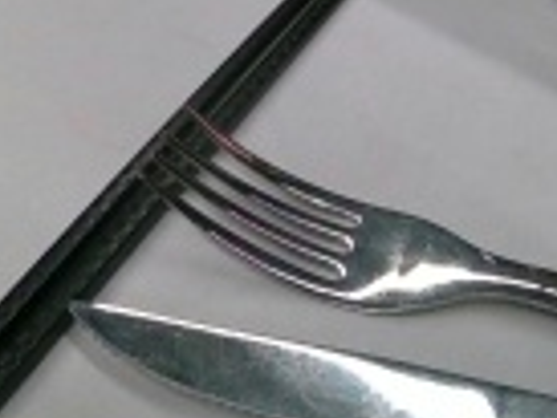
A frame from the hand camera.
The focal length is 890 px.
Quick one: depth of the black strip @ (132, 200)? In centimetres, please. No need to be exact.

Approximately 18 cm.

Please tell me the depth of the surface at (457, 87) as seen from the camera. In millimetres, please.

Approximately 204 mm.

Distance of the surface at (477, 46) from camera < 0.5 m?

Yes.

